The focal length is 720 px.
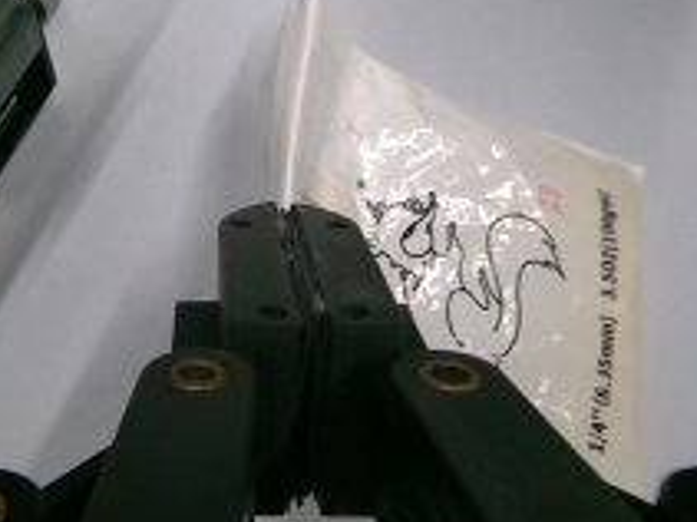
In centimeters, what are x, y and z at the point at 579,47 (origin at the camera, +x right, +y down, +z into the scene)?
(5.5, -5.1, 18.3)

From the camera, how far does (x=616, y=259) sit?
0.156 m

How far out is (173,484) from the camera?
0.056 m

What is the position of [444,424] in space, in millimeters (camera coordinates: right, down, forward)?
(8, 15, 66)

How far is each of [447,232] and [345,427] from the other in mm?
62

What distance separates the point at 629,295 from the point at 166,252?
93mm

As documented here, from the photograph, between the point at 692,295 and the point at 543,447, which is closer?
the point at 543,447

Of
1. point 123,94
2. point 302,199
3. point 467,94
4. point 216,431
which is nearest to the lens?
point 216,431

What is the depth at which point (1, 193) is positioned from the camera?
0.414ft

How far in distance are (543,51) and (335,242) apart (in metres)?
0.103

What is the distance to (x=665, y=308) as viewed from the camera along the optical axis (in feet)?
0.518

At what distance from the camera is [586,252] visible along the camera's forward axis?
15.3cm

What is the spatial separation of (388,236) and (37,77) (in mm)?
69

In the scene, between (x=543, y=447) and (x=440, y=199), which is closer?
(x=543, y=447)

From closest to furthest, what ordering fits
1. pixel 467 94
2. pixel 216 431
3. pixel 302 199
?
pixel 216 431 → pixel 302 199 → pixel 467 94

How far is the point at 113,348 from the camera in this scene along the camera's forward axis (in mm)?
121

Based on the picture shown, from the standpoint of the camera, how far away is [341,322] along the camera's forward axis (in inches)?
3.18

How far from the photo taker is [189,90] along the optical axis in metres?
0.147

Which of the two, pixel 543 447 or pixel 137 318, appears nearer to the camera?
pixel 543 447

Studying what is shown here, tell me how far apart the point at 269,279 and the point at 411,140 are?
0.060 metres

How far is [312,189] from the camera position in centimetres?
12.6

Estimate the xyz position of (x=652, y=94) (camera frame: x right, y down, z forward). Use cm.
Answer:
(7.1, -4.0, 18.3)

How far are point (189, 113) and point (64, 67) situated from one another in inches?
1.09
